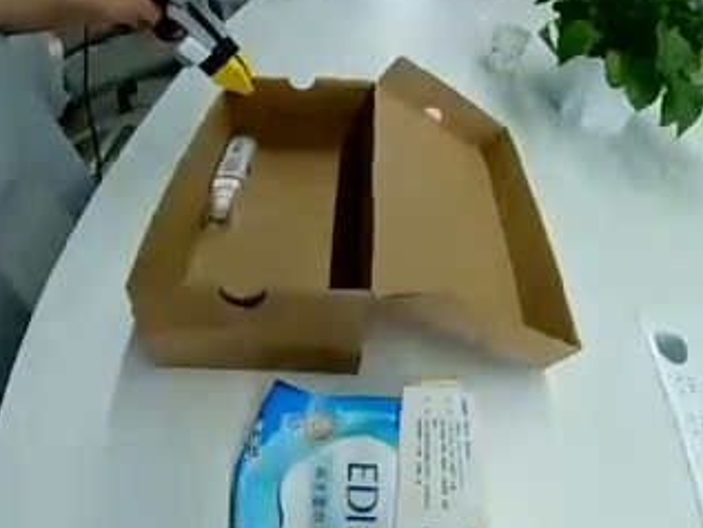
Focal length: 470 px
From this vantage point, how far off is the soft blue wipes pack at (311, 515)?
It's about 0.231 m away.

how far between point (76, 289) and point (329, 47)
Somewhere around 0.593 m.

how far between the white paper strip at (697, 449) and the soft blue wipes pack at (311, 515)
Estimated: 0.328 m.

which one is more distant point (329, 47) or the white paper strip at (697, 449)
Looks like point (329, 47).

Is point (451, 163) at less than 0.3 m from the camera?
No.

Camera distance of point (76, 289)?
That's 0.371 m.

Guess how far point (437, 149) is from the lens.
0.456 m from the camera.

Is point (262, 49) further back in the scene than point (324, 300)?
Yes.

